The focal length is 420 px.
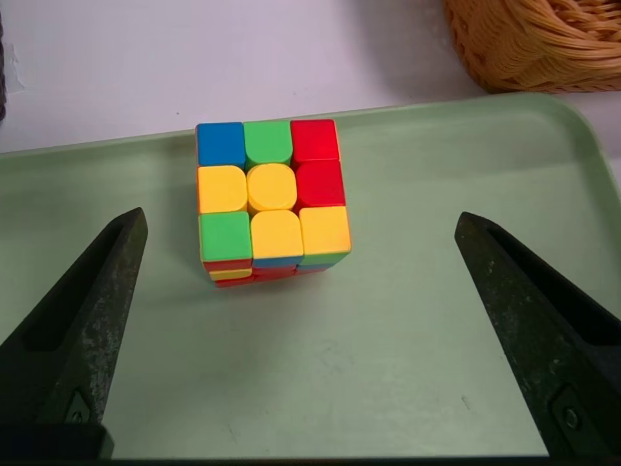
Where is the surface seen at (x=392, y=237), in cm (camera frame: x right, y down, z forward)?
(4.2, 0.2, 22.0)

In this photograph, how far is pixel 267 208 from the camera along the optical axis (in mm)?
154

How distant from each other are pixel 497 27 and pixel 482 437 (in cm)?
19.4

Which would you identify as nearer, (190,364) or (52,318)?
(52,318)

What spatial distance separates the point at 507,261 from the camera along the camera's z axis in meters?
0.104

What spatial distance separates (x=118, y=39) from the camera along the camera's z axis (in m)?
0.229

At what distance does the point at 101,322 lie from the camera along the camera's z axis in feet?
0.275

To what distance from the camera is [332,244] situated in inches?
6.10

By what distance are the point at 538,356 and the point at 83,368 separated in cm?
9.2

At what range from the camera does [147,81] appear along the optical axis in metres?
0.224

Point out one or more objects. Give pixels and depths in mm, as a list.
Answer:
- green tray (438, 363): 206 mm
- multicoloured cube (270, 194): 156 mm

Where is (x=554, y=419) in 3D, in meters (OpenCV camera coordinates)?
(0.049, 0.037, 0.088)

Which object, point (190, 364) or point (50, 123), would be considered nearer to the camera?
point (190, 364)

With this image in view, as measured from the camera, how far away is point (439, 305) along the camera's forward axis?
0.214 metres

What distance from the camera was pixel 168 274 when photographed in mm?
196

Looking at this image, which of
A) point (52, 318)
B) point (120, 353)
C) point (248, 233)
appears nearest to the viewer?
point (52, 318)

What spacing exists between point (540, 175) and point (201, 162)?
0.191 meters

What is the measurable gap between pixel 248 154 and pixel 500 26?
14.1cm
